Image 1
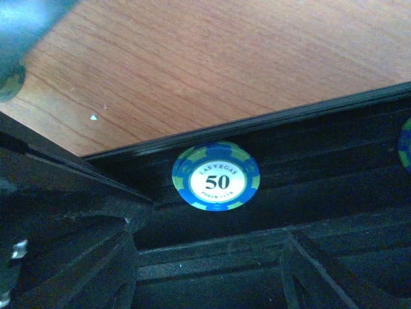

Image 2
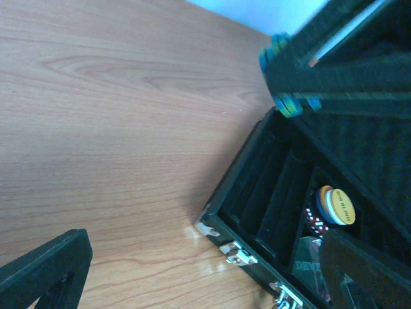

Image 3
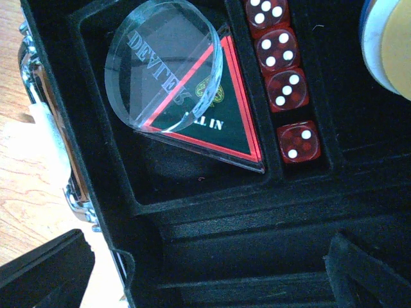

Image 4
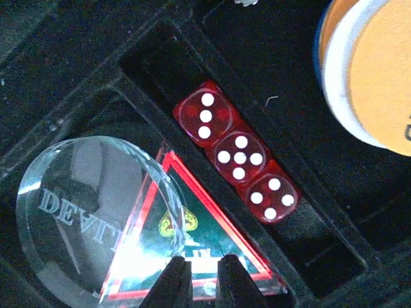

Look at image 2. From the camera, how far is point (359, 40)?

I'd estimate 0.132 m.

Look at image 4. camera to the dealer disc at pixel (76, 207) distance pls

Roughly 0.109 m.

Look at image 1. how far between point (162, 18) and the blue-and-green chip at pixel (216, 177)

That's roughly 0.089 m.

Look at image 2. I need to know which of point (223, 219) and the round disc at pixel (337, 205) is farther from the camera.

The farther one is the round disc at pixel (337, 205).

